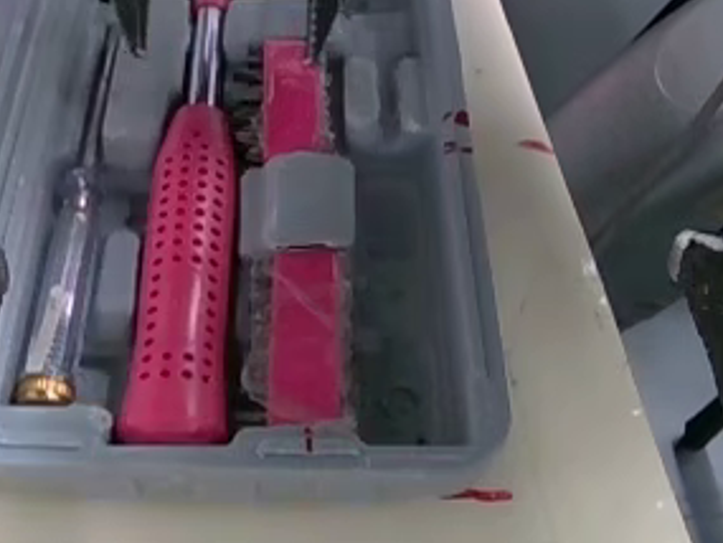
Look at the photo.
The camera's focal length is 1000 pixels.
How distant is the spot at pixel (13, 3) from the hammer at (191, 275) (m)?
0.118
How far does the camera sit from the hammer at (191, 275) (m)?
0.229
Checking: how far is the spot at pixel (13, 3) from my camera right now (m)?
0.286
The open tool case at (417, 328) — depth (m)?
0.235
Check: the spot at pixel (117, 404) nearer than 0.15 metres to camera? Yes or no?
No.
